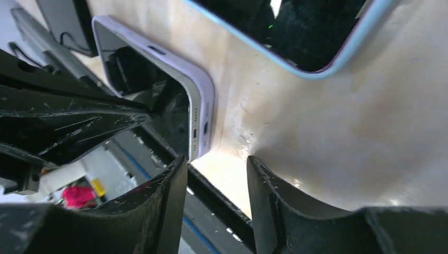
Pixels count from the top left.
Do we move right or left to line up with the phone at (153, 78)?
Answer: left
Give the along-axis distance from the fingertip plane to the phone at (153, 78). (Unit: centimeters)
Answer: ~5.7 centimeters
